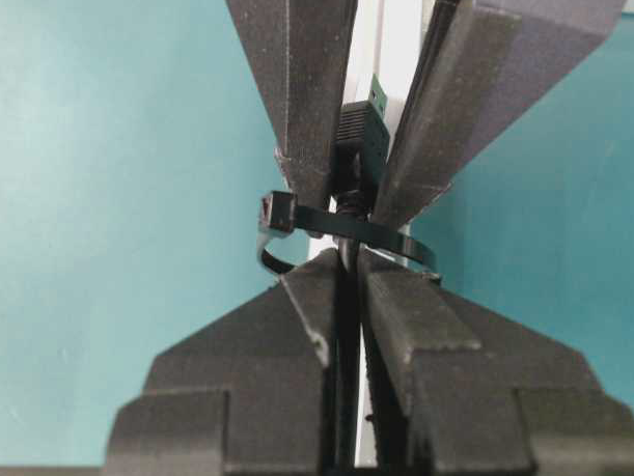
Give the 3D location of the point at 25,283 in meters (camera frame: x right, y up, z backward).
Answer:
(-0.096, -0.015, -0.222)

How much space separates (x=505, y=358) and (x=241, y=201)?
0.150m

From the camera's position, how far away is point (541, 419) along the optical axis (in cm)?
7.8

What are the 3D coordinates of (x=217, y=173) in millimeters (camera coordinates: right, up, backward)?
(-34, 22, -229)

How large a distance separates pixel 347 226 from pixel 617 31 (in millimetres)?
168

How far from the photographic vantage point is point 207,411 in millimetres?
78

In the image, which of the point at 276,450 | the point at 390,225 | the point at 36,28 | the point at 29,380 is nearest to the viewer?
the point at 276,450

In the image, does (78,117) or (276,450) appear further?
(78,117)

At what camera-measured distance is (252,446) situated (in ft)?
0.252

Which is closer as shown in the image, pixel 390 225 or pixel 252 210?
pixel 390 225

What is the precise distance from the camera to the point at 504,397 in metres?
0.079

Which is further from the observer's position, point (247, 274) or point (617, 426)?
point (247, 274)

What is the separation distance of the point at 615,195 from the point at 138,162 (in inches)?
6.34

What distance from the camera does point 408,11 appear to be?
0.701ft

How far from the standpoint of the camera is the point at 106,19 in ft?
0.797

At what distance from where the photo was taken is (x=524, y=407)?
7.8 cm

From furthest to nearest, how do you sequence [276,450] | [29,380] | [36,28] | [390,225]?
[36,28] > [29,380] > [390,225] > [276,450]

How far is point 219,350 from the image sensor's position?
0.296 feet

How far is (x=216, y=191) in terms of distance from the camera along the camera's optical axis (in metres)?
0.228

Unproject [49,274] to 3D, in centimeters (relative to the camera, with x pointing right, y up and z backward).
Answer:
(-8.8, -1.2, -22.3)

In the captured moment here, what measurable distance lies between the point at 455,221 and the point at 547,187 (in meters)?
0.034

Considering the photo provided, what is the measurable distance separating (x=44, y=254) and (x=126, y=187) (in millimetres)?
35

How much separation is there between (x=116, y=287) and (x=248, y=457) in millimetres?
156
